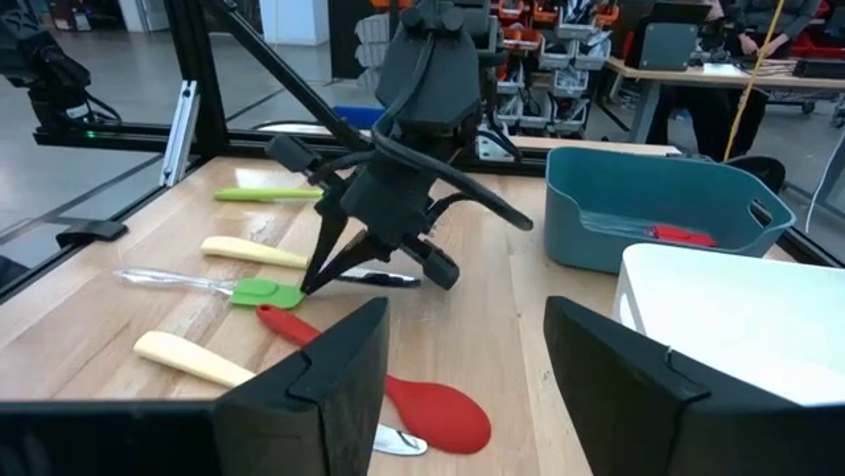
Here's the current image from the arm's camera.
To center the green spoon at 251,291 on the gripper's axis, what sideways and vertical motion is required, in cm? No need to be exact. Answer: Left by 16 cm and down by 12 cm.
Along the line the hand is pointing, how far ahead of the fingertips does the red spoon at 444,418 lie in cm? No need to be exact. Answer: 11 cm.
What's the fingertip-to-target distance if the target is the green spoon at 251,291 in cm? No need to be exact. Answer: 30 cm.
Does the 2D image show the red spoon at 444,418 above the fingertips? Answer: No.
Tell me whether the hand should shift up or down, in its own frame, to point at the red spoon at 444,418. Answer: Down.
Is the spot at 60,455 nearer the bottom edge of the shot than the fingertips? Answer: Yes.
